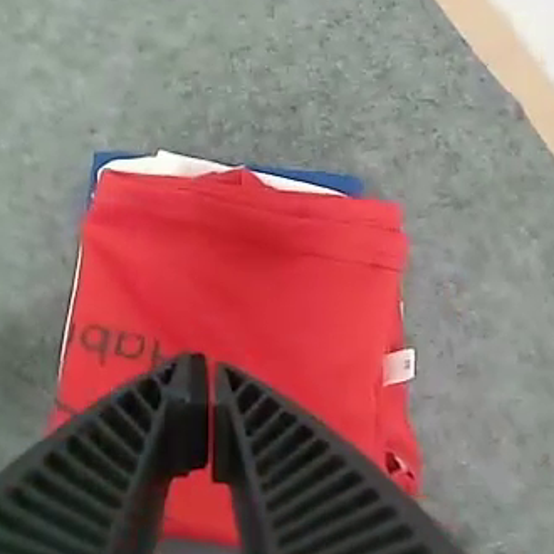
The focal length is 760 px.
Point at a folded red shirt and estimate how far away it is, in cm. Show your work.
Location: (245, 287)
Endpoints: (77, 285), (400, 344)
Size in the image = sqrt((400 - 77)^2 + (344 - 285)^2) = 328 px
True size: about 14.9 cm
Depth = focal length * true size / size in the image = 760 * 14.9 / 328 = 34.5 cm
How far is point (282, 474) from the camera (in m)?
0.104
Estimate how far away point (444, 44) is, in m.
0.505
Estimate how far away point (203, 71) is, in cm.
45.3
